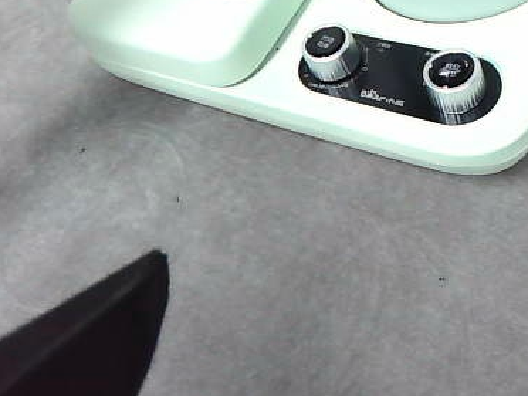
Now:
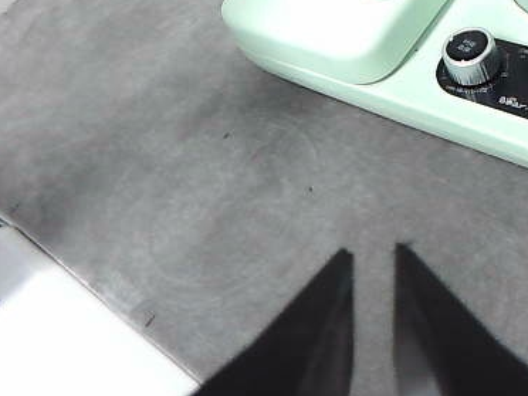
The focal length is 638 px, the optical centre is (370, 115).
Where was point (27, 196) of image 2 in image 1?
out of view
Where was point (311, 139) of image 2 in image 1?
[176, 147]
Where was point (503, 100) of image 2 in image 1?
[364, 93]
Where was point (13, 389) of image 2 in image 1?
out of view
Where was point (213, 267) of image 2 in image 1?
[74, 291]
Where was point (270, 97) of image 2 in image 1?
[130, 106]
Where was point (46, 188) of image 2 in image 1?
out of view
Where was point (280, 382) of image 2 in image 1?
on the gripper
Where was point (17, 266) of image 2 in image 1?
out of view
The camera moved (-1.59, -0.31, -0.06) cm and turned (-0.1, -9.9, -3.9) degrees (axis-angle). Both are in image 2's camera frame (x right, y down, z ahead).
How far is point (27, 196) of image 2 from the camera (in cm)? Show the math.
In image 1: out of view, so can't triangulate
Depth by eye ≈ 59.0 cm
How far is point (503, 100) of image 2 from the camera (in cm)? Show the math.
In image 1: (364, 93)
Lens distortion: small
With the camera's turn undone = (364, 93) rotated by (0.1, 9.9, 3.9) degrees = (477, 95)
Parallax in x = 477 - 503 = -26 px
Pixels from centre = 477 - 370 = 107 px
Depth = (focal length · move right - pixels from centre · move ahead) / parallax = (638 · (-1.59) - 107 · (-0.06)) / (-26) = (-1014.42 - (-6.42)) / (-26) = -1008 / (-26) = 38.8 cm
